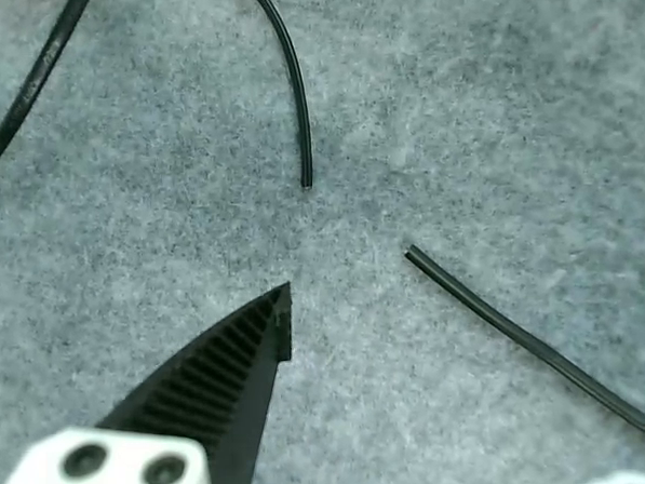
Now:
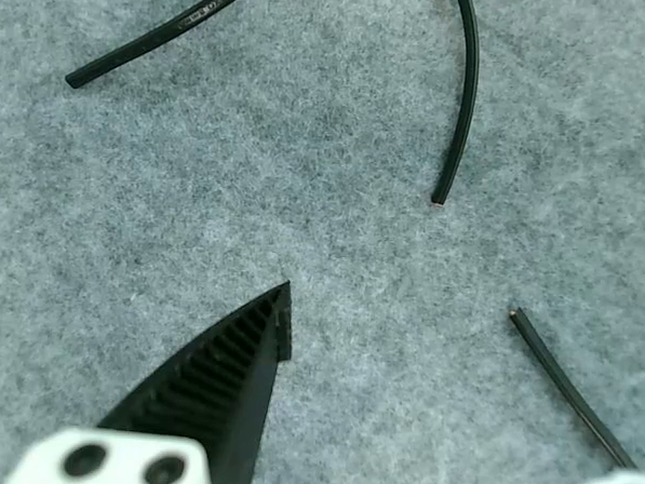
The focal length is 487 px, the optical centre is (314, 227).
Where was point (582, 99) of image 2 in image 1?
[406, 34]
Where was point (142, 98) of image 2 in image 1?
[17, 198]
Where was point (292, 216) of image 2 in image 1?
[183, 250]
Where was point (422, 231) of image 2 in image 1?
[305, 217]
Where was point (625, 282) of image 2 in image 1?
[512, 189]
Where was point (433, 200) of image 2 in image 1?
[303, 184]
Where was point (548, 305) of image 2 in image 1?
[447, 239]
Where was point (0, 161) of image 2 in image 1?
out of view
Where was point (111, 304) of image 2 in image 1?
[58, 389]
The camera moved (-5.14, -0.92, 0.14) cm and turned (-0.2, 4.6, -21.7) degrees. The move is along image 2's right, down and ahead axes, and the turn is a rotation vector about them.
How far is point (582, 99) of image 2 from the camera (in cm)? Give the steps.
Same point in image 1: (406, 34)
Lens distortion: small
Without the rotation = (406, 34) rotated by (0.2, -4.6, 21.7) degrees = (431, 75)
Parallax in x = 431 - 582 = -151 px
Pixels from centre = 431 - 314 = 117 px
Depth = (focal length · move right - pixels from centre · move ahead) / parallax = (487 · (-5.14) - 117 · 0.14) / (-151) = (-2503.18 - 16.38) / (-151) = -2519.56 / (-151) = 16.7 cm
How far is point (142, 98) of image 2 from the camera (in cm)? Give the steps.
Same point in image 1: (17, 198)
Lens distortion: small
Without the rotation = (17, 198) rotated by (0.2, -4.6, 21.7) degrees = (-4, 74)
Parallax in x = -4 - 142 = -146 px
Pixels from centre = -4 - 314 = -318 px
Depth = (focal length · move right - pixels from centre · move ahead) / parallax = (487 · (-5.14) - (-318) · 0.14) / (-146) = (-2503.18 - (-44.52)) / (-146) = -2458.66 / (-146) = 16.8 cm
